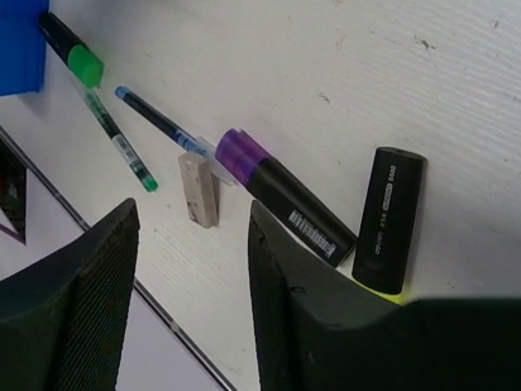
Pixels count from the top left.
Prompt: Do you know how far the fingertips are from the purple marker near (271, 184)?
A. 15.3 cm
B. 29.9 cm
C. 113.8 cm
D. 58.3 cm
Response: A

